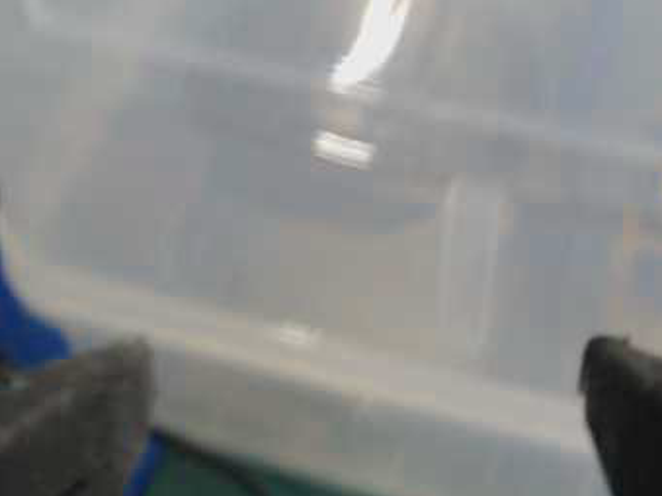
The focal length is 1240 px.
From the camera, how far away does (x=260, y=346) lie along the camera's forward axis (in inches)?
10.94

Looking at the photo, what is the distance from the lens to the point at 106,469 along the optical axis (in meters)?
0.15

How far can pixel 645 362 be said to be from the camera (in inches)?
5.80

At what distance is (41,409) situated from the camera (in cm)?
12.8

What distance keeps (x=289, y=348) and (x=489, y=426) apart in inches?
1.89

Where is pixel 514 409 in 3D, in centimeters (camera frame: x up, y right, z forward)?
(-3.4, 3.8, 25.7)

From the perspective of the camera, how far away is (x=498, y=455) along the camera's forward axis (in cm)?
27.4

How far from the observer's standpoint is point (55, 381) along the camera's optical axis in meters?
0.14

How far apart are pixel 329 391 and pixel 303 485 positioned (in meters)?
0.07

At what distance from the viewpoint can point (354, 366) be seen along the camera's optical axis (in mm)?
267

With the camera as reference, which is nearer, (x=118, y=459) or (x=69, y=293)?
(x=118, y=459)

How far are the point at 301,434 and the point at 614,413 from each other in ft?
0.55

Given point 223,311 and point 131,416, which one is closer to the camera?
point 131,416

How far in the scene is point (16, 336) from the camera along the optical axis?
0.36 m

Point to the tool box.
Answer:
(471, 155)

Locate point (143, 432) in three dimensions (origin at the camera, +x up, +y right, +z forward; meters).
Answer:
(-0.025, -0.025, 0.167)

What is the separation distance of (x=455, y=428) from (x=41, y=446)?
0.15 meters
